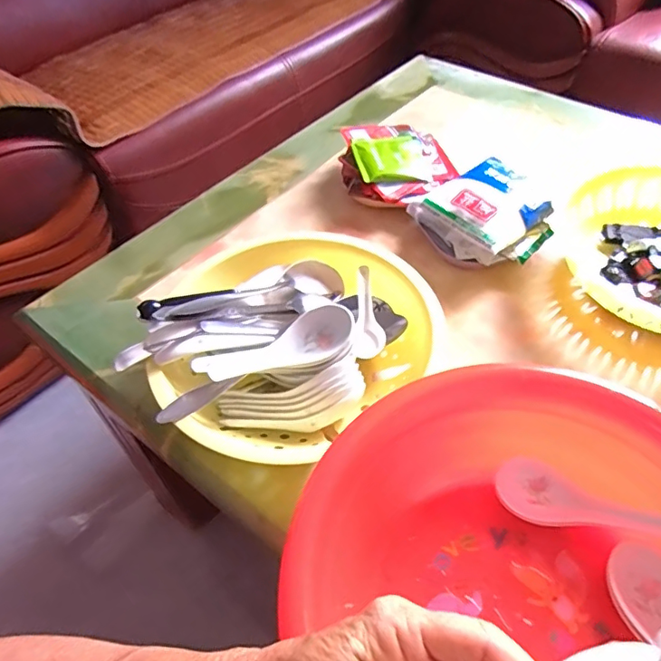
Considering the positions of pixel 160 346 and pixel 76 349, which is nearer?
pixel 160 346

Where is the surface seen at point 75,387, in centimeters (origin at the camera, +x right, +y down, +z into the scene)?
(-51.7, 11.5, 109.2)

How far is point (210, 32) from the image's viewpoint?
49.52 inches

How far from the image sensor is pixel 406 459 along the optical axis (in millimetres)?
401

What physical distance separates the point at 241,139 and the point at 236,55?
184 mm

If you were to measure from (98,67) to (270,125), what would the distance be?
0.39 m

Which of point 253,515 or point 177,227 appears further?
point 177,227

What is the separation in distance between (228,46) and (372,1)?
16.54 inches

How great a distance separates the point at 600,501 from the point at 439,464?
0.12 metres

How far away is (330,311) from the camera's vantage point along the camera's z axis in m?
0.47

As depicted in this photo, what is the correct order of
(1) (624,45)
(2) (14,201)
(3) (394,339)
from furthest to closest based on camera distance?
(1) (624,45)
(2) (14,201)
(3) (394,339)

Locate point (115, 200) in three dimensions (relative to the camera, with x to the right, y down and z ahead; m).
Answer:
(-0.397, -0.240, 1.000)

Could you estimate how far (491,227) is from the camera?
21.96 inches

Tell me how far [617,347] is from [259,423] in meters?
0.37

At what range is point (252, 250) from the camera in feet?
1.79

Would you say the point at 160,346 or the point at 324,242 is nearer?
the point at 160,346

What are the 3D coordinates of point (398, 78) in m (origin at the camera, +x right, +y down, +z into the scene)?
(0.115, -0.425, 0.910)

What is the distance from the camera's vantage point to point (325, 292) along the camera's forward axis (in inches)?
21.10

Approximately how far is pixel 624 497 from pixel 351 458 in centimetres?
20.0

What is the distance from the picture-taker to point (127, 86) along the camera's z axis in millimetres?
1073

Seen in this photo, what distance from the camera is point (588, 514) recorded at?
0.39 meters

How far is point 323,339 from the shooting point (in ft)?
1.54

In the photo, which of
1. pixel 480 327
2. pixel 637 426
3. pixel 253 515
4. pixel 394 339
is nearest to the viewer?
pixel 637 426
